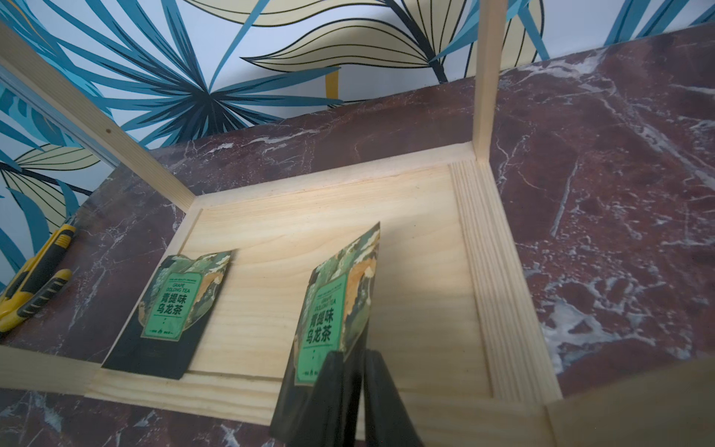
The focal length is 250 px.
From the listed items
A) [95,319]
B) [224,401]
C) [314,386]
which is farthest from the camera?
[95,319]

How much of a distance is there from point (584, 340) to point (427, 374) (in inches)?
3.36

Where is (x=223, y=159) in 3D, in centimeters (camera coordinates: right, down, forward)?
(-18.9, -8.4, 37.3)

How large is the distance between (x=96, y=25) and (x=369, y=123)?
0.41m

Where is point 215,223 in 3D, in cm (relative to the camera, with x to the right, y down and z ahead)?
(-14.0, 0.3, 25.8)

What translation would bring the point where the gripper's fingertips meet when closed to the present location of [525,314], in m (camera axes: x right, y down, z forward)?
(0.089, -0.006, 0.033)

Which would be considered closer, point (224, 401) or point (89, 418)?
point (224, 401)

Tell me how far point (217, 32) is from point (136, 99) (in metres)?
0.23

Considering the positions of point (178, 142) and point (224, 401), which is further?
point (178, 142)

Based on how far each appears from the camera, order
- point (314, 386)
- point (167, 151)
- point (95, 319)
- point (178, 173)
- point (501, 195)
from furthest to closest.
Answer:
point (167, 151)
point (178, 173)
point (95, 319)
point (501, 195)
point (314, 386)

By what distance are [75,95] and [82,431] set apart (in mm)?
248

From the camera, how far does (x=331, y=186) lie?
23.0 cm

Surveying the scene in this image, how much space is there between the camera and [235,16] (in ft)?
1.03

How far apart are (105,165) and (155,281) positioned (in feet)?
1.67

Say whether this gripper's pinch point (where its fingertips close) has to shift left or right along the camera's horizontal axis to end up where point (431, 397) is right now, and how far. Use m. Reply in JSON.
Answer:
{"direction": "right", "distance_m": 0.038}

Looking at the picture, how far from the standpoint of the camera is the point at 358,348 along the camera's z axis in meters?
0.09

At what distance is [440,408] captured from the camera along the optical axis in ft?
0.39

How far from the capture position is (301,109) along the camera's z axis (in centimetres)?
39.7

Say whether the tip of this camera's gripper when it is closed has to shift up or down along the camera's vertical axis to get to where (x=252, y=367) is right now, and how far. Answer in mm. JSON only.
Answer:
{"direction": "down", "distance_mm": 37}

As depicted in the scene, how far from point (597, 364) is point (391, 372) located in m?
0.10

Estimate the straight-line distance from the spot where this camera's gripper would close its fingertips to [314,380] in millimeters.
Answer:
26

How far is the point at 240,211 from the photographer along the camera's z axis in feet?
0.83

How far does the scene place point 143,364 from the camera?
184mm

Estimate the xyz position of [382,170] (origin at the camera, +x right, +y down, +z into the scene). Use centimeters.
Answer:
(2.7, -4.0, 21.6)

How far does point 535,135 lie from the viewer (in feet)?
0.71

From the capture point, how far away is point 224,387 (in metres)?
0.16

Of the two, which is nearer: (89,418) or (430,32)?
(89,418)
